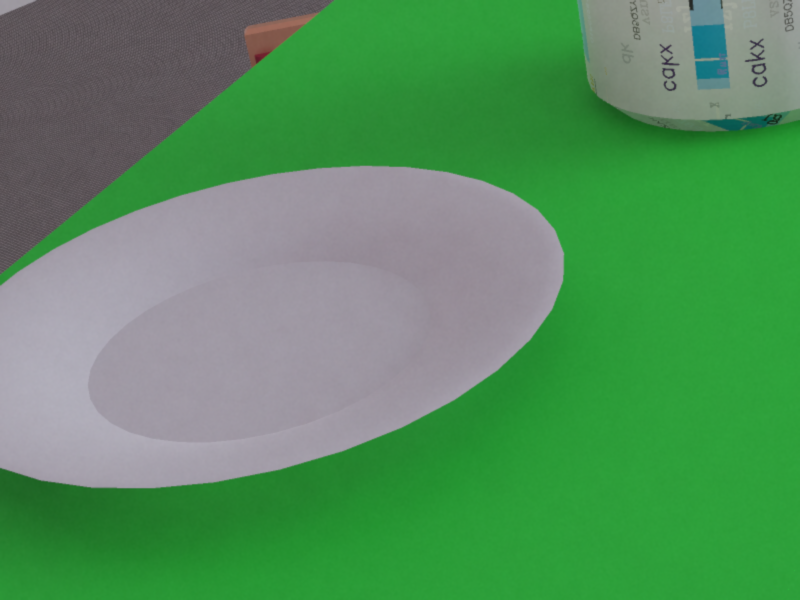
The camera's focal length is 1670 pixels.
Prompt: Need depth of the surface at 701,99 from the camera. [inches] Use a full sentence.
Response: From the viewpoint of this photo, the surface at 701,99 is 17.2 in away.

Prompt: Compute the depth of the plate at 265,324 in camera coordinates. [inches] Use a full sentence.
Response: The distance between the lens and the plate at 265,324 is 15.2 in.

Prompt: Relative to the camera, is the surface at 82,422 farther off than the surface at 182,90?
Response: No.

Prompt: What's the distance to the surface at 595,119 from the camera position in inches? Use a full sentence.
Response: The scene depth at the surface at 595,119 is 18.4 in.

